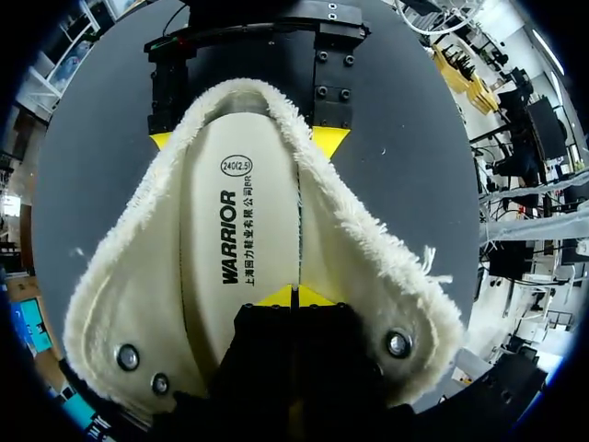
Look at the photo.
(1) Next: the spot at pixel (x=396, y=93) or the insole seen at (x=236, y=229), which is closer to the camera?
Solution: insole seen at (x=236, y=229)
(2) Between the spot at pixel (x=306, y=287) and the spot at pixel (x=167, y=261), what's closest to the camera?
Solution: spot at pixel (x=167, y=261)
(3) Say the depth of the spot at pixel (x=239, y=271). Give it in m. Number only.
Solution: 0.097
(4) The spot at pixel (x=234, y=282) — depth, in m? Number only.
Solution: 0.096
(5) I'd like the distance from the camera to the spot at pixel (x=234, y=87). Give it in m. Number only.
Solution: 0.086
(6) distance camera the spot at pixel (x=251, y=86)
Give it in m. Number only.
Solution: 0.087
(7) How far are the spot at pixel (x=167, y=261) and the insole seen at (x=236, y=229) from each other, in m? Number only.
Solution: 0.040
